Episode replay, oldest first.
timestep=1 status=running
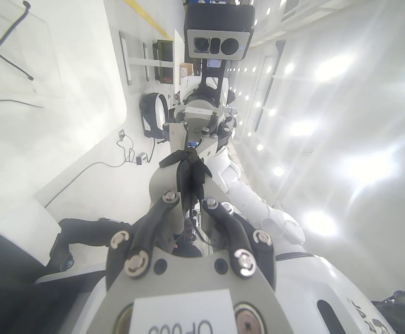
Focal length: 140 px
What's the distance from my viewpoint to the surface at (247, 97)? approximately 6.30 m
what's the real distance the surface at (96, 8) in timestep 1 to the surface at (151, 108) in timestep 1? approximately 1.81 m
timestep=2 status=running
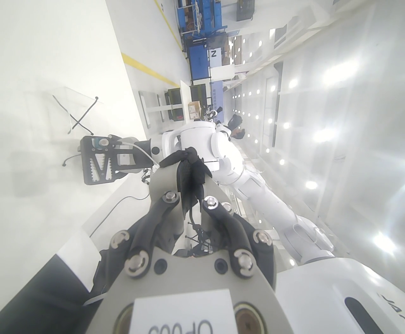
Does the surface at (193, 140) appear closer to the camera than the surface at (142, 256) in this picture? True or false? false
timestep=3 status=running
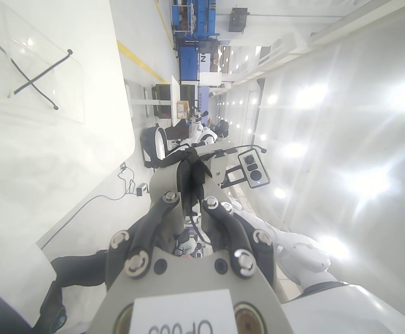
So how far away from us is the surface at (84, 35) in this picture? approximately 0.28 m
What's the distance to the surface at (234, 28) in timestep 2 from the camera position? approximately 4.53 m
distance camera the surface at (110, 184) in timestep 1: approximately 1.53 m
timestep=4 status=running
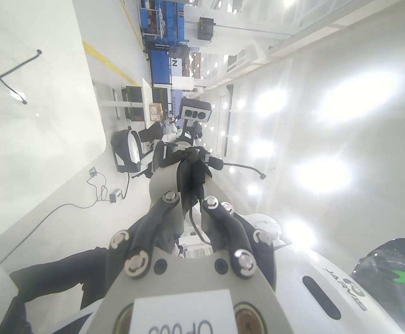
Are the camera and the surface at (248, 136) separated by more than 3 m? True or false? true
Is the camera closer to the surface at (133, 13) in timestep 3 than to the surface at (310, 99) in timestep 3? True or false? true
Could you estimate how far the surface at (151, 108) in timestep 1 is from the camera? approximately 2.02 m
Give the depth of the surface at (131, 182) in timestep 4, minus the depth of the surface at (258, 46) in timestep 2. -2.81 m
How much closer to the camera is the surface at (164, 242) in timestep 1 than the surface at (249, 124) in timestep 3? 6.14 m
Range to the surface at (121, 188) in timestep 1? approximately 1.75 m
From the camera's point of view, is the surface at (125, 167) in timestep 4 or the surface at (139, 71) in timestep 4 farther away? the surface at (139, 71) in timestep 4
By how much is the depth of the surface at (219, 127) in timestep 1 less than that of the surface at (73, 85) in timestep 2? 0.12 m
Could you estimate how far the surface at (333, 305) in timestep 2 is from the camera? approximately 0.27 m
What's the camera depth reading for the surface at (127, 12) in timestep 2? approximately 1.78 m
